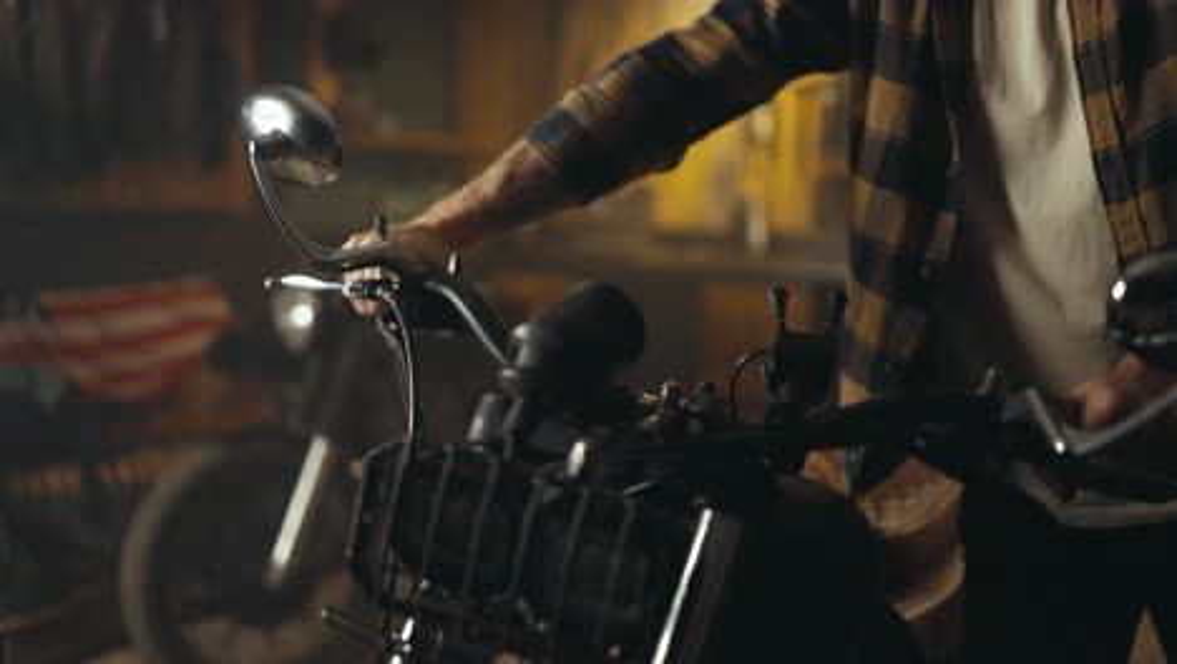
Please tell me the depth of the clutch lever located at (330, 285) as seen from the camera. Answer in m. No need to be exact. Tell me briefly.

Approximately 2.0m.

